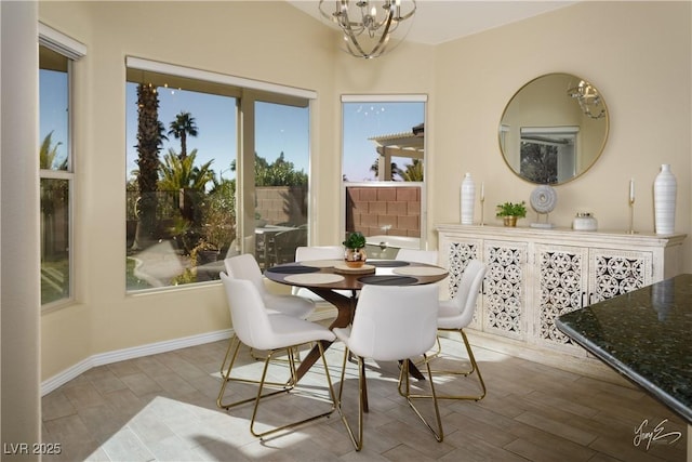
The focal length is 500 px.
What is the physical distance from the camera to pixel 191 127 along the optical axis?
4.38 metres

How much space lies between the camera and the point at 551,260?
391cm

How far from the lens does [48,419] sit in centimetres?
286

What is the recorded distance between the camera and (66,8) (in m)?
3.40

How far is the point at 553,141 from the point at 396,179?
1604 millimetres

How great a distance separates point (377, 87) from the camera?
17.0 ft

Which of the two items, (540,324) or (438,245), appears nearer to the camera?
(540,324)

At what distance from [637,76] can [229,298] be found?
339 cm

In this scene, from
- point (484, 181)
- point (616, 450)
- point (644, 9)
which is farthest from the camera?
point (484, 181)

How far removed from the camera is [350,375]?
142 inches

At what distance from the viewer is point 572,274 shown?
3.79 meters

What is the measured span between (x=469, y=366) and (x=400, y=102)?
108 inches

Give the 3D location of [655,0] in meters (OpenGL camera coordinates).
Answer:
(2.26, 1.68, -3.68)

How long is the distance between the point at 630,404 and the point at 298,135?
3.67 metres

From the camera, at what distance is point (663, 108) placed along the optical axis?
12.1 ft

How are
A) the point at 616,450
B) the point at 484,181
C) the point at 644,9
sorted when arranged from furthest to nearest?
the point at 484,181
the point at 644,9
the point at 616,450

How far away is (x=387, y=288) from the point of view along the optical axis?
2.46m

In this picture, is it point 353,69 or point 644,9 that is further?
point 353,69

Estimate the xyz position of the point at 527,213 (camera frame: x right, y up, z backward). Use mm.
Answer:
(1619, 155, -4504)

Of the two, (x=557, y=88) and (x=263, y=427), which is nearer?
(x=263, y=427)

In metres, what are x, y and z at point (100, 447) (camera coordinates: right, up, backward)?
(-1.24, -1.09, -2.54)

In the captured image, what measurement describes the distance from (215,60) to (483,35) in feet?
8.23

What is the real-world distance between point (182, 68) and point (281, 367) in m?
2.57
